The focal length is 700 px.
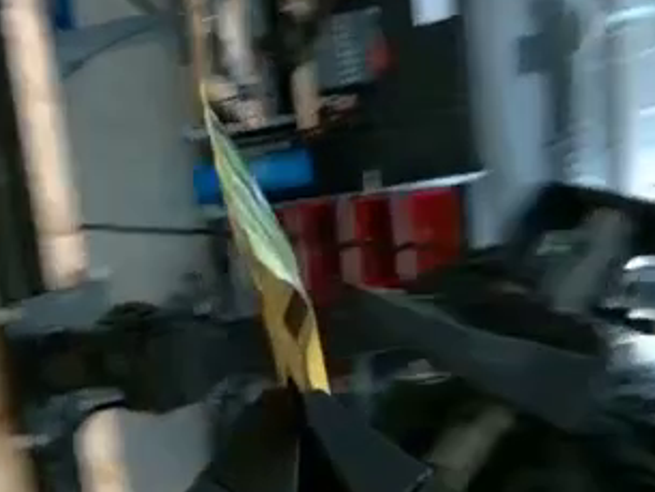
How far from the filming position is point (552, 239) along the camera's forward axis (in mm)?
249

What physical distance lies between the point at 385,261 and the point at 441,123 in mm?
998

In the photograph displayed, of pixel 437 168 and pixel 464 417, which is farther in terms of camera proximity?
pixel 437 168

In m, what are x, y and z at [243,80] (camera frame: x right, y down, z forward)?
(-0.266, -0.509, 2.185)

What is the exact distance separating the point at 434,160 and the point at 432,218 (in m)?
0.439

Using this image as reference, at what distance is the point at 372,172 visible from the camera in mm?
4755

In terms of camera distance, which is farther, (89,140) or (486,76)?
(486,76)

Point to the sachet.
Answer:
(290, 351)

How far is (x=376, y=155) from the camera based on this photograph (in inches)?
187.32

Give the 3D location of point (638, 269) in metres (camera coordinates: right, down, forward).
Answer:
(0.097, 0.008, 0.234)

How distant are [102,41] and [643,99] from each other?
3291 millimetres

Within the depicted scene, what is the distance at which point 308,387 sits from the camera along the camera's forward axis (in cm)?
10.4

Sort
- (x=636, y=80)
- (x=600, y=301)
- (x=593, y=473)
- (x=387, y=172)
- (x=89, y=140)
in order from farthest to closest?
(x=387, y=172) → (x=636, y=80) → (x=89, y=140) → (x=600, y=301) → (x=593, y=473)

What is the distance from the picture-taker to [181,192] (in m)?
4.132

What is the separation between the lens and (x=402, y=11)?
4.782 meters

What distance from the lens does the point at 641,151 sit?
4313 mm

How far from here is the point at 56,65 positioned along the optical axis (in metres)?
2.092

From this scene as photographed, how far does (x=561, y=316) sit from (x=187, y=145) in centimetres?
432.7
